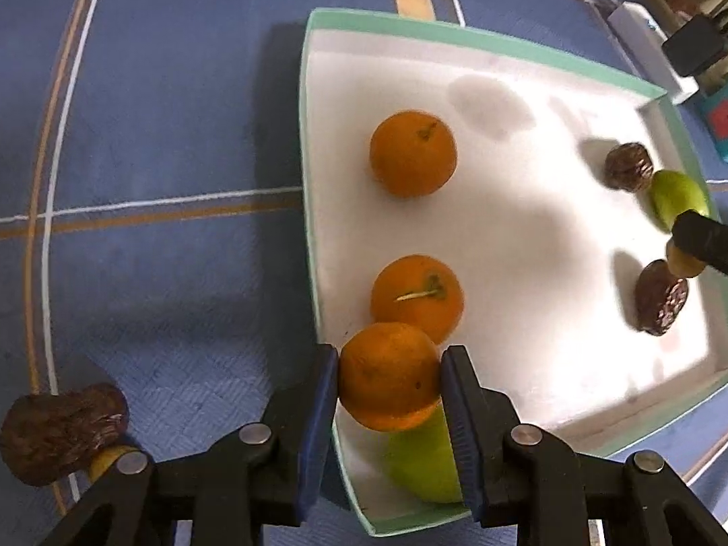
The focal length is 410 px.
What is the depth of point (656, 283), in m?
0.199
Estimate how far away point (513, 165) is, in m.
0.218
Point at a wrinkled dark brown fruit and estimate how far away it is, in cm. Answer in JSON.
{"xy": [660, 291], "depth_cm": 19.6}
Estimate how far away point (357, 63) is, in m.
0.208
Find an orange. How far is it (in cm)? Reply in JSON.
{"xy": [386, 373], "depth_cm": 11.2}
